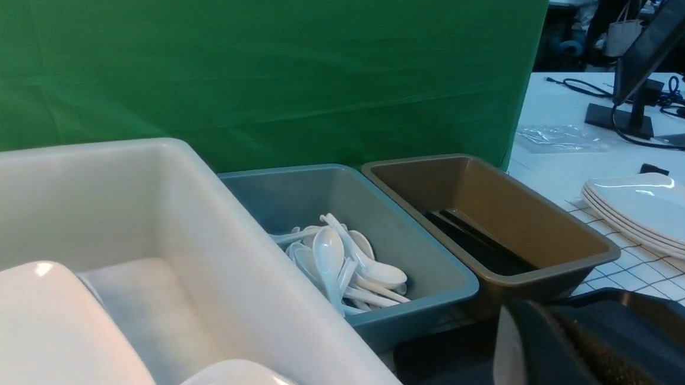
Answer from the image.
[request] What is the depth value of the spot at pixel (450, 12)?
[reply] ~749 mm
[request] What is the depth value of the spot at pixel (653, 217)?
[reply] ~913 mm
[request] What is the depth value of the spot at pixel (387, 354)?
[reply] ~551 mm
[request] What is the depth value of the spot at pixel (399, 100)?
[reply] ~785 mm
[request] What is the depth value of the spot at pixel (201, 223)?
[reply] ~524 mm
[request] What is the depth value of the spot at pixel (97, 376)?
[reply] ~424 mm
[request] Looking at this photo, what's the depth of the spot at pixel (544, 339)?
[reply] ~97 mm
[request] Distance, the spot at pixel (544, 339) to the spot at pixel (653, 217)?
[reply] ~952 mm
